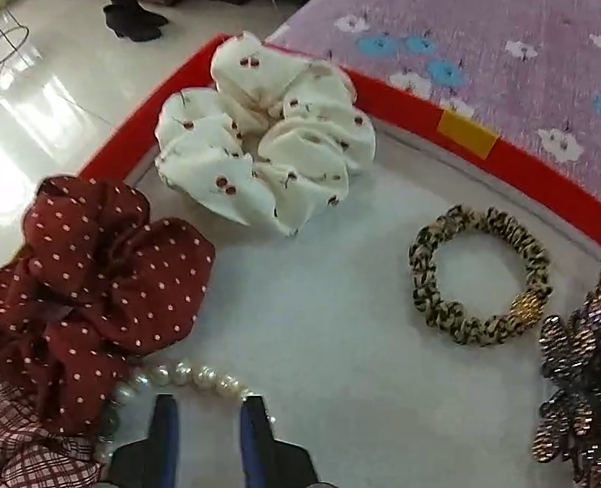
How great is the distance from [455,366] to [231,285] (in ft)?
0.302

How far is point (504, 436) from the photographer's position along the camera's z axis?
14.2 centimetres

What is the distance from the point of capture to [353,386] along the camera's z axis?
0.153m

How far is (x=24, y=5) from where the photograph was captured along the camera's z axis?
6.406 ft

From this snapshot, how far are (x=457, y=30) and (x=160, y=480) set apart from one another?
0.283m

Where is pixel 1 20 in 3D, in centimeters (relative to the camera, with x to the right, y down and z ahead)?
(-161.2, -137.3, 188.8)

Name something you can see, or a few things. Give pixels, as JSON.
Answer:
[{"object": "purple floral cloth", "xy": [573, 12]}, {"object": "pearl bracelet", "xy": [191, 377]}]

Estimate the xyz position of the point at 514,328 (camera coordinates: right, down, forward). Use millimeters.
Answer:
(84, 29, 154)

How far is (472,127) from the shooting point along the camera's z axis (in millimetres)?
172

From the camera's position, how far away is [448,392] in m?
0.150

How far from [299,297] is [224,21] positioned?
1619 millimetres

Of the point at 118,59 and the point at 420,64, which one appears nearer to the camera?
the point at 420,64

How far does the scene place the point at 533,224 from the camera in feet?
0.576

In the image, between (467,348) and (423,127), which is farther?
(423,127)

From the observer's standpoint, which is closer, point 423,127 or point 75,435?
point 75,435

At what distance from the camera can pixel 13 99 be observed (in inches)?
60.49

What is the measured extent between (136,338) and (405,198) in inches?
4.76

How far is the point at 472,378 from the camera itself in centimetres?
15.2
